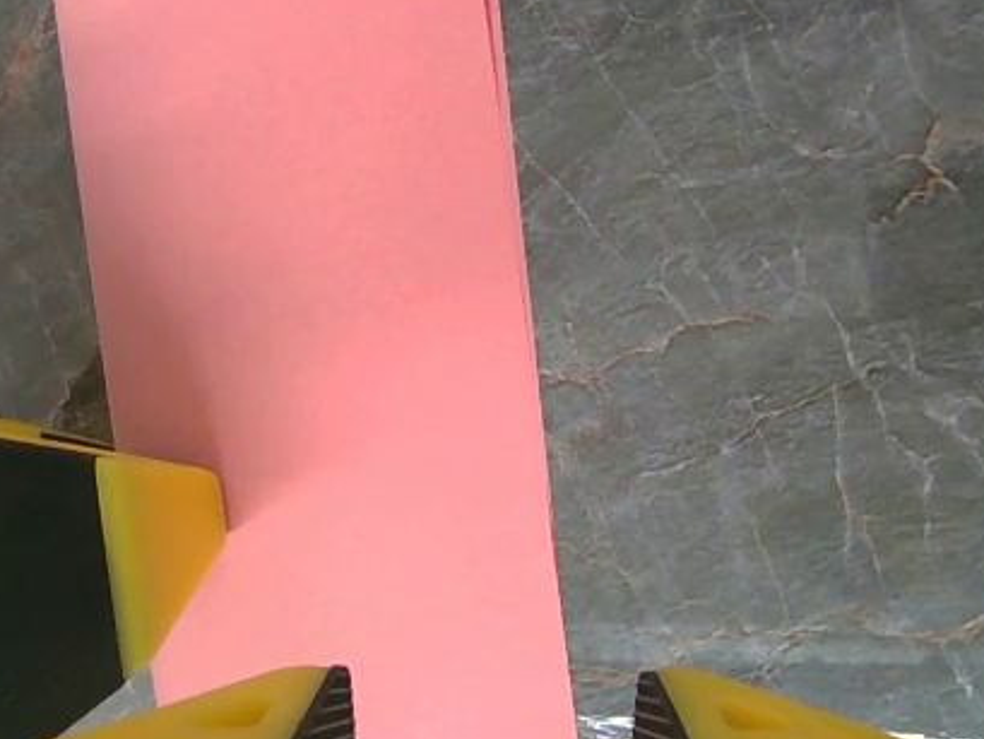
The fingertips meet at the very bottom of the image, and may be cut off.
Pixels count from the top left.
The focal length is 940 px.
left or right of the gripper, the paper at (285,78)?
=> left
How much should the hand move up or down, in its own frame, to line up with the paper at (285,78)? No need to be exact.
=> up 0.04m
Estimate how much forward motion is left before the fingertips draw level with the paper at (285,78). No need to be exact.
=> around 0.11m
